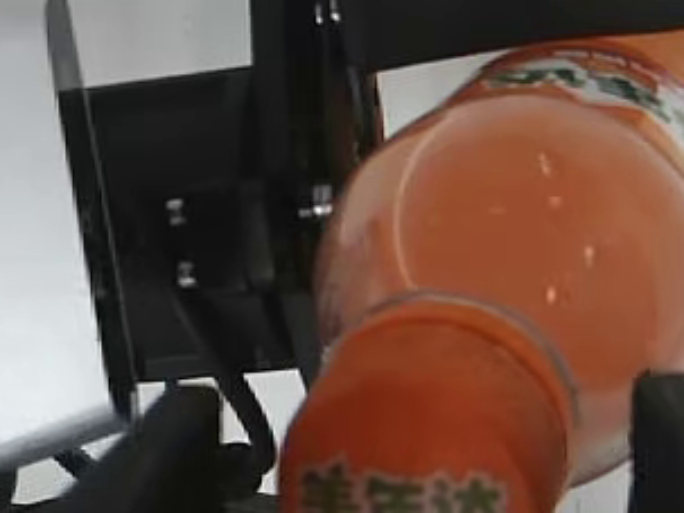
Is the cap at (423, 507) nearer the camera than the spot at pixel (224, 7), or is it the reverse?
the cap at (423, 507)
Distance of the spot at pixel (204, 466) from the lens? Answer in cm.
11.0 cm
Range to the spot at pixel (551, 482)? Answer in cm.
11.1 cm
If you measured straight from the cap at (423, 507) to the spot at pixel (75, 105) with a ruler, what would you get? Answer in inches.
3.4 in
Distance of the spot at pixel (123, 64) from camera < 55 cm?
yes
